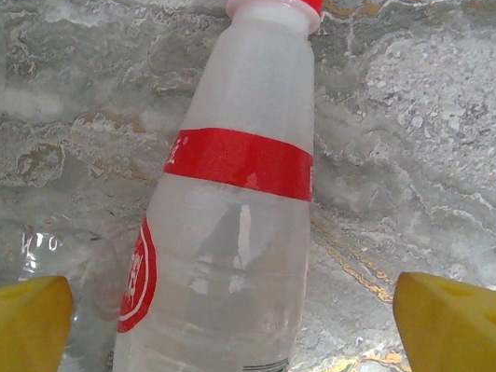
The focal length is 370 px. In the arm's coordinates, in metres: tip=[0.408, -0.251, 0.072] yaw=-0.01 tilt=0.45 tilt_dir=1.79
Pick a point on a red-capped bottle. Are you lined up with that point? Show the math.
Red-capped bottle: pixel (235, 213)
Spot straight below the gripper: (230, 295)
Offset right in the picture ~ 0.001 m
Offset up in the picture ~ 0.021 m
Picture right, in the arm's axes = (cos(yaw), sin(yaw)) = (cos(-0.01), sin(-0.01)) = (1.000, -0.010)
Picture up, in the arm's axes = (-sin(yaw), cos(yaw)) = (0.010, 1.000)
Move = offset right * picture right + offset up * picture up = 0.001 * (1.000, -0.010) + 0.021 * (0.010, 1.000) = (0.001, 0.021) m
New position = tip + move = (0.408, -0.251) + (0.001, 0.021) = (0.409, -0.230) m
Distance to move = sqrt(0.001**2 + 0.021**2) = 0.021 m
Lined up (within 0.02 m)? 0.021 >= 0.02, so no
